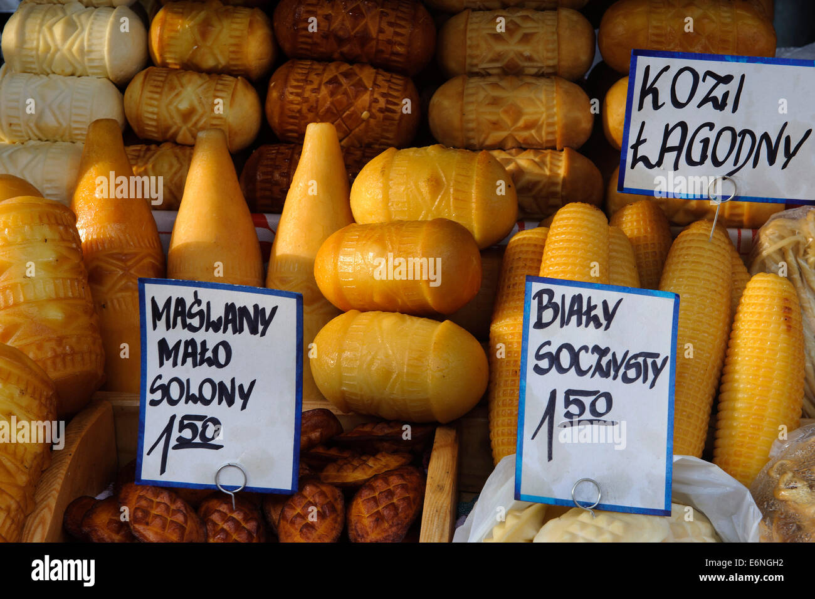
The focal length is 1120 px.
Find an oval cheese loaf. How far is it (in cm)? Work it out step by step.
Location: (399, 367)
Endpoints: (312, 357), (486, 378)
Size in pixels = √((486 - 312)² + (378 - 357)²) = 175 px
Physical size ≈ 12.4 cm
Depth = focal length · physical size / size in pixels = 1120 · 12.4 / 175 = 79.4 cm
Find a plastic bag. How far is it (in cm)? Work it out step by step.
Location: (685, 492)
Endpoints: (475, 503), (751, 498)
Size in pixels = √((751 - 475)² + (503 - 498)²) = 276 px
Physical size ≈ 17.5 cm
Depth = focal length · physical size / size in pixels = 1120 · 17.5 / 276 = 71.0 cm
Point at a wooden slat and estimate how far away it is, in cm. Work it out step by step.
Location: (74, 471)
Endpoints: (33, 542), (110, 405)
Size in pixels = √((110 - 33)² + (542 - 405)²) = 157 px
Physical size ≈ 10.9 cm
Depth = focal length · physical size / size in pixels = 1120 · 10.9 / 157 = 77.8 cm
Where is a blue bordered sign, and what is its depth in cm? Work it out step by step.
Location: (597, 395)
Endpoints: (595, 285), (598, 508)
Size in pixels = √((598 - 595)² + (508 - 285)²) = 223 px
Physical size ≈ 13.7 cm
Depth = focal length · physical size / size in pixels = 1120 · 13.7 / 223 = 68.8 cm
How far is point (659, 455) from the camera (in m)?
0.686
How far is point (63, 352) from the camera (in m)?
0.784
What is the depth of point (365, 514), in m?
0.725
